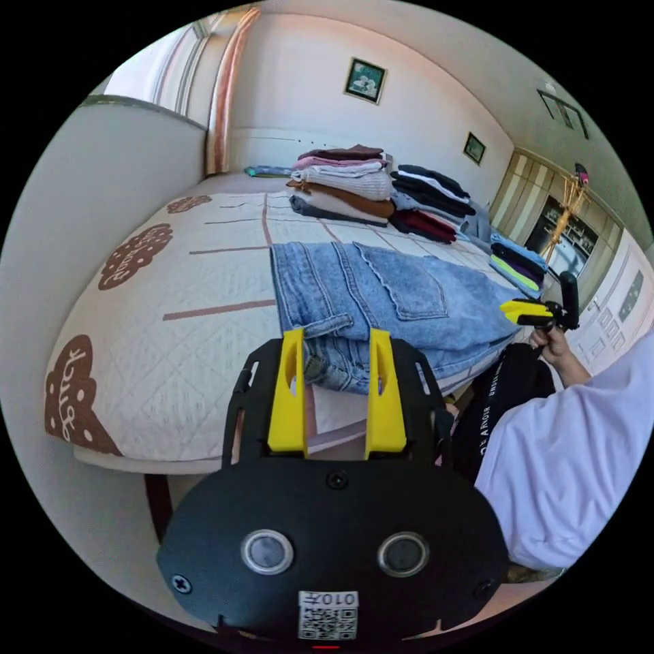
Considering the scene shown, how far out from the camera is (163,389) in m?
0.167

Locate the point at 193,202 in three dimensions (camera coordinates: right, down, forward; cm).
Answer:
(-64.3, -62.0, 63.8)

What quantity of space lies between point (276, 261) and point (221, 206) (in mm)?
662

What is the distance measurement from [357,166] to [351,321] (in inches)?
26.57

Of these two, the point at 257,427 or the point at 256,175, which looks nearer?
the point at 257,427

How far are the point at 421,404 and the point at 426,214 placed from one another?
0.992 meters

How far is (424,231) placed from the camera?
0.817 m

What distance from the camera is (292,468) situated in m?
0.049

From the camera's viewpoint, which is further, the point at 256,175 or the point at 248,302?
the point at 256,175

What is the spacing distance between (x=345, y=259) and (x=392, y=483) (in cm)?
30.0

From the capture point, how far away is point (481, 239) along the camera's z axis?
2.720 meters

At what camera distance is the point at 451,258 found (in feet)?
2.396

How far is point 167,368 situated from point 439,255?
0.930 meters

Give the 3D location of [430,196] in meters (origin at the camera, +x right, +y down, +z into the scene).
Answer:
(0.458, -0.618, 0.659)

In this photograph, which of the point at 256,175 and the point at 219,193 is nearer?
the point at 219,193

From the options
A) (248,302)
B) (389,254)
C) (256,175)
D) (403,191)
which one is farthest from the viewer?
(256,175)

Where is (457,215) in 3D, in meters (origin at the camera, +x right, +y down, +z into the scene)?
(0.646, -0.592, 0.721)

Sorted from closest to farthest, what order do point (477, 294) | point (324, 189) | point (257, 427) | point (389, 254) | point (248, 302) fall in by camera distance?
point (257, 427)
point (248, 302)
point (389, 254)
point (477, 294)
point (324, 189)

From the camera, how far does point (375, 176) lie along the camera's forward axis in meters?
0.571

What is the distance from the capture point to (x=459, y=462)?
0.951 ft

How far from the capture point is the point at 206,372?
19.6 cm

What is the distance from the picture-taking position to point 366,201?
64.3 cm

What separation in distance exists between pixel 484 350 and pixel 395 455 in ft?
1.570
